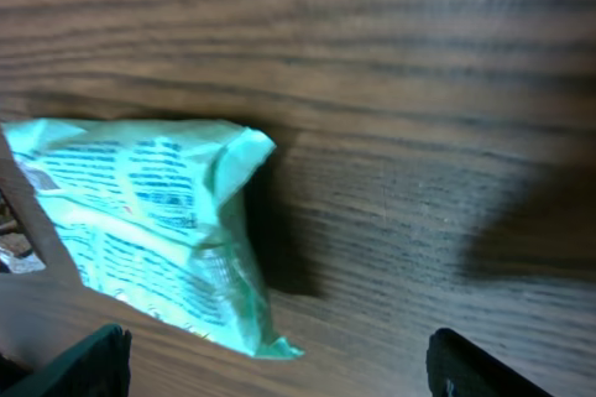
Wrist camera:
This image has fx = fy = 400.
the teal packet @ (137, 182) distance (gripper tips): 0.059 m
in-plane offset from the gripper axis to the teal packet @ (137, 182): 0.041 m to the left / 0.030 m up
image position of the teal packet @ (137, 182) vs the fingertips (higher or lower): higher
